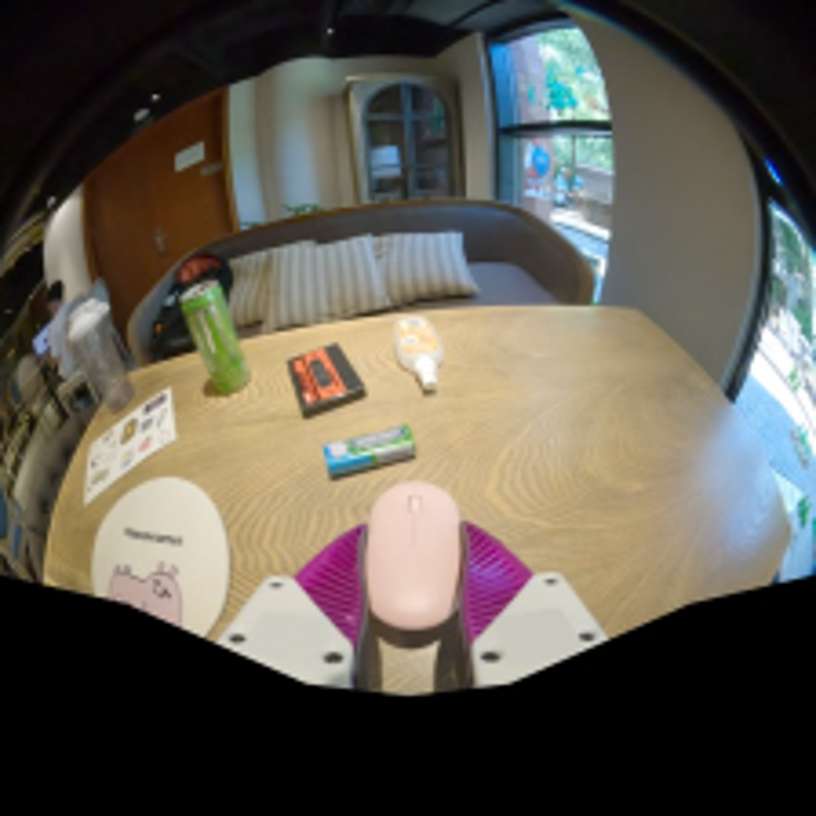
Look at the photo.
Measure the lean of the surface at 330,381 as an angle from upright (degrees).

89

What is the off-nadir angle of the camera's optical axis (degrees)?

48

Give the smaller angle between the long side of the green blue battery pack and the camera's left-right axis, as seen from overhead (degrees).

16

